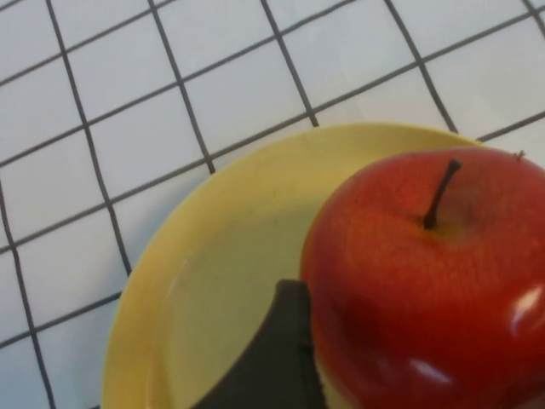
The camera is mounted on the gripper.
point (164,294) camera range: 22.0 cm
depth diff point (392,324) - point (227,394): 3.0 cm
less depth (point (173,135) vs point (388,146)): Point (388,146)
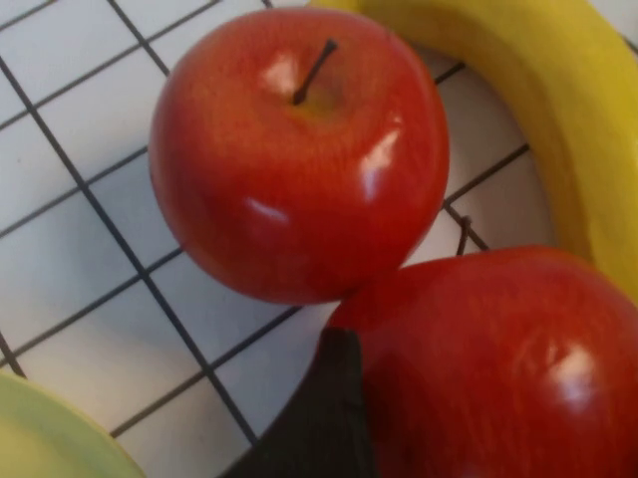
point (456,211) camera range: 21.2 cm
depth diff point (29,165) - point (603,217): 6.5 cm
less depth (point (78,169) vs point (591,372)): Point (591,372)
